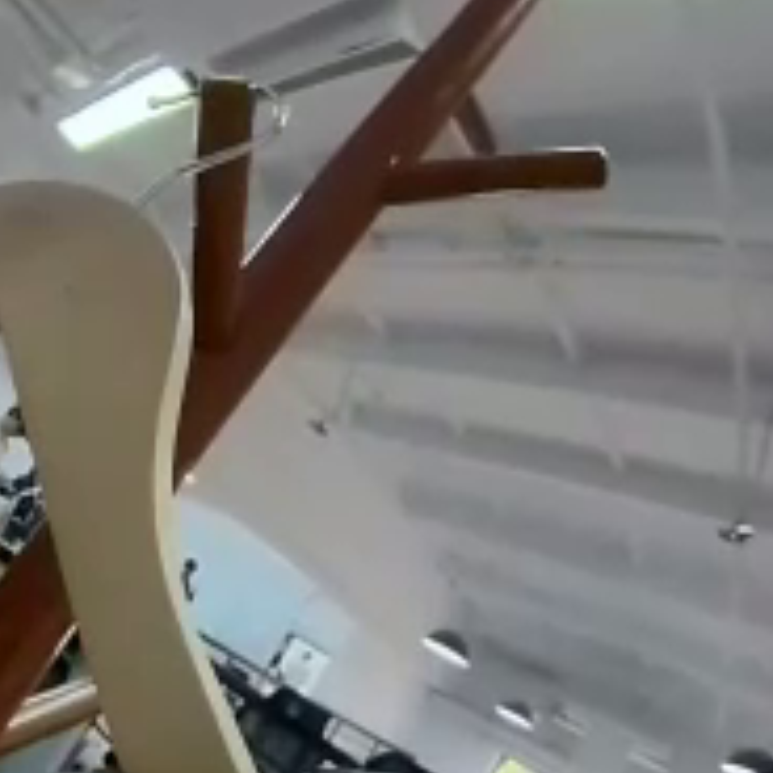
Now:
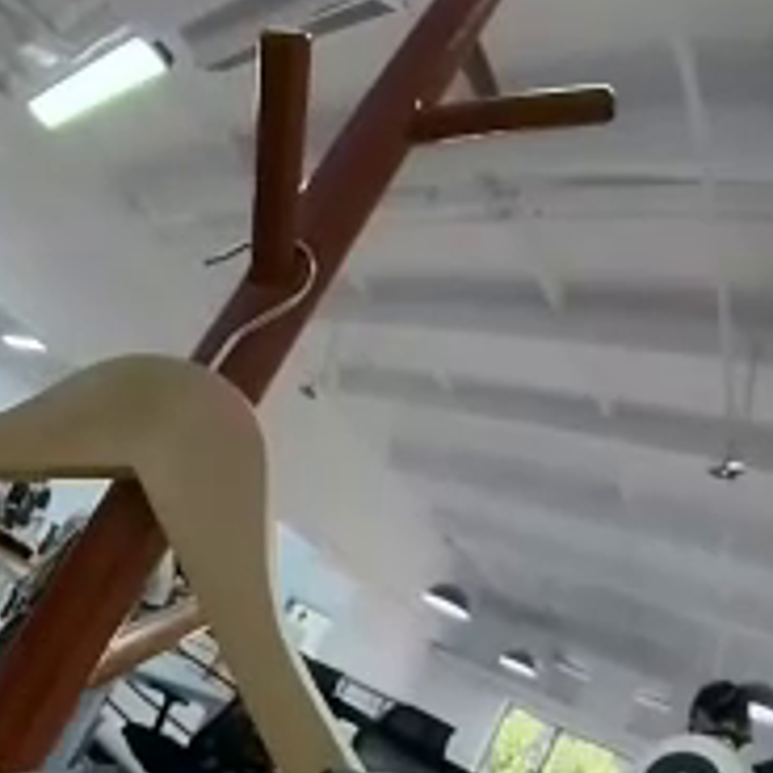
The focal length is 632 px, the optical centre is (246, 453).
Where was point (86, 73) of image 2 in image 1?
[116, 98]
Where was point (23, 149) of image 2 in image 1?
[51, 168]
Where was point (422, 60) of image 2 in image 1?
[406, 113]
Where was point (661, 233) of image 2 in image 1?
[682, 289]
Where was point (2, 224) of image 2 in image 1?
hidden
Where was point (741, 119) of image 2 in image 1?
[767, 179]
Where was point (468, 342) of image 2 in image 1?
[482, 388]
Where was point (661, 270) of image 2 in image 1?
[680, 327]
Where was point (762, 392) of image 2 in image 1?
out of view
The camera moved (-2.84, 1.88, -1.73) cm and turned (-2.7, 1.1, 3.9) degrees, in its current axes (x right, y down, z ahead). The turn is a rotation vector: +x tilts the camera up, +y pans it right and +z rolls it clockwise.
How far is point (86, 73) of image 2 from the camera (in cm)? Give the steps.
In image 1: (116, 98)
Lens distortion: too large to triangulate
Depth ≈ 245.7 cm
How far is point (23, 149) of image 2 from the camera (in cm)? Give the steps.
In image 1: (51, 168)
Lens distortion: too large to triangulate
Depth ≈ 393.8 cm
